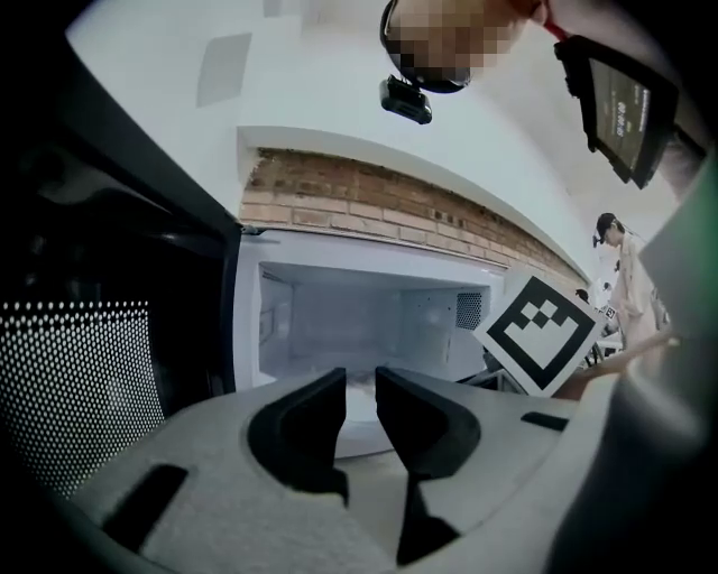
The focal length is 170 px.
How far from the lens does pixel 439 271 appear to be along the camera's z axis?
0.580 feet

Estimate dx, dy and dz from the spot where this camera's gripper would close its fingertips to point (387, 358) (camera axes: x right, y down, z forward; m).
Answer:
(0.069, 0.145, 0.336)

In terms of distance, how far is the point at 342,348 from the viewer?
425 mm

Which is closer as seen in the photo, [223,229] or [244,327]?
[223,229]

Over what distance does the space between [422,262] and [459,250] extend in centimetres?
64.3

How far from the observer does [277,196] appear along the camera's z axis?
49.0 cm

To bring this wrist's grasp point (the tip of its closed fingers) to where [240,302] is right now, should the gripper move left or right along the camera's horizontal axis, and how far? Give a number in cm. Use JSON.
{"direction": "left", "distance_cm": 10.9}

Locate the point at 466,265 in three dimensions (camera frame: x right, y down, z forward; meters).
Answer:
(0.131, -0.027, 0.189)

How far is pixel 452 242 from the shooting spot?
26.30 inches

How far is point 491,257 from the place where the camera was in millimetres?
742

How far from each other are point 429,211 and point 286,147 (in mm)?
586

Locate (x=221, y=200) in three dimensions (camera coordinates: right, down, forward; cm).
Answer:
(-38.2, -24.1, 36.2)

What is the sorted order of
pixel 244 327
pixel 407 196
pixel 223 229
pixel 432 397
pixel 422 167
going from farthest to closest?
pixel 407 196 > pixel 422 167 > pixel 244 327 > pixel 223 229 > pixel 432 397

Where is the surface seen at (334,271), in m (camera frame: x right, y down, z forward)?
(-0.024, -0.014, 0.160)

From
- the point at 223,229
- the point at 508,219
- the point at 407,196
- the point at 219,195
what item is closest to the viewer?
the point at 223,229

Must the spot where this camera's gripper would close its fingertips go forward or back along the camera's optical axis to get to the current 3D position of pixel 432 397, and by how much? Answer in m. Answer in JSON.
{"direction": "back", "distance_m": 0.044}

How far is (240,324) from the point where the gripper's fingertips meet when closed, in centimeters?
11.3

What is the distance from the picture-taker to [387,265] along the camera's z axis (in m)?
0.161

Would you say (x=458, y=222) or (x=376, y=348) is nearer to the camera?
(x=376, y=348)

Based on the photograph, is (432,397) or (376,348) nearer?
(432,397)

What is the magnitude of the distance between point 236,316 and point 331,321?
0.306 m

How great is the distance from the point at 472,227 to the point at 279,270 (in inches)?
34.65

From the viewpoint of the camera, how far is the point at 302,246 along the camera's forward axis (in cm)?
14.1

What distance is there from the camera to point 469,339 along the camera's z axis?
0.229m

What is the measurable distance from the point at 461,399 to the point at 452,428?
21 millimetres

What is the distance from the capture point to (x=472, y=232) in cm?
70.9

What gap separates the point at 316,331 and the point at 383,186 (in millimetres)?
565
